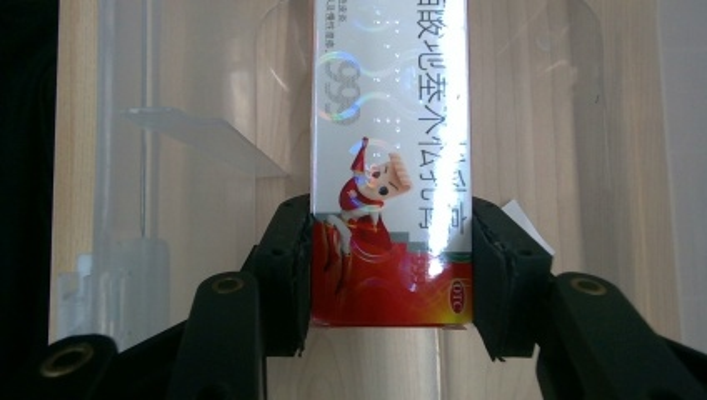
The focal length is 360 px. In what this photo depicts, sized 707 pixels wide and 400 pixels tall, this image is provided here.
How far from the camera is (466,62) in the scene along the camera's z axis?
0.310 ft

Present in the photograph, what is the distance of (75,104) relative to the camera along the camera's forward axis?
176mm

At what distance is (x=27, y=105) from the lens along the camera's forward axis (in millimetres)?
236

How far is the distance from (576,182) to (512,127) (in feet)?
0.133

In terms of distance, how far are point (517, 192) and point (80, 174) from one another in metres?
0.212

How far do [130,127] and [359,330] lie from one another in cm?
14.8

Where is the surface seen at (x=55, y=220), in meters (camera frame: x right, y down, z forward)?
(-0.143, 0.010, 0.173)

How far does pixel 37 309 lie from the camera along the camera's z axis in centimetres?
23.3

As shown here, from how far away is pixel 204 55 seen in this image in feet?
0.583

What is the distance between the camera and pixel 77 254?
0.173 metres

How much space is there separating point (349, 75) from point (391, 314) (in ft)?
0.204

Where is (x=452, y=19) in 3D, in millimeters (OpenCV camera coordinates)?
(27, -48, 95)

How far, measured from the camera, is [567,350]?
0.201ft

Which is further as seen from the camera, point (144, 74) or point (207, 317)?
point (144, 74)

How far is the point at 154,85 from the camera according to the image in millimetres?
177

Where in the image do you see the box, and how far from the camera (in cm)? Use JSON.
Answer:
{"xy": [389, 167], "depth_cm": 9.3}

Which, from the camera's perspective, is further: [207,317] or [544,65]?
[544,65]

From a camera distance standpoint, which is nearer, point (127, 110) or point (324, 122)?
point (324, 122)
